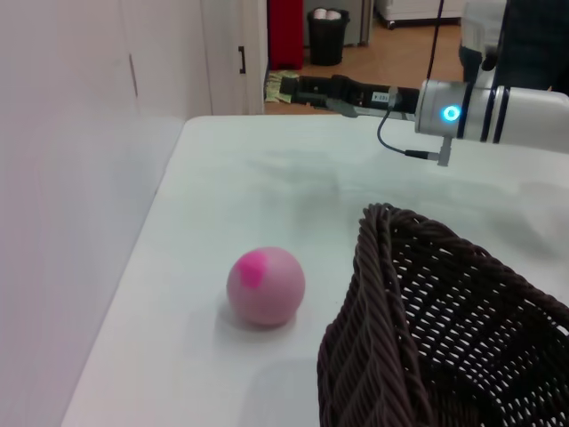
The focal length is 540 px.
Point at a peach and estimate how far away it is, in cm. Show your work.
Pixel: (264, 286)
Edges: (266, 247), (266, 326)
Span in the image = 326 - 247 = 79 px
Real span ≈ 6.5 cm
Depth = focal length × real span / span in the image = 540 × 6.5 / 79 = 44.4 cm
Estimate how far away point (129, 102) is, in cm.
51.3
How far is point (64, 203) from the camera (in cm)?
37.7
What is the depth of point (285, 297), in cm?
42.2
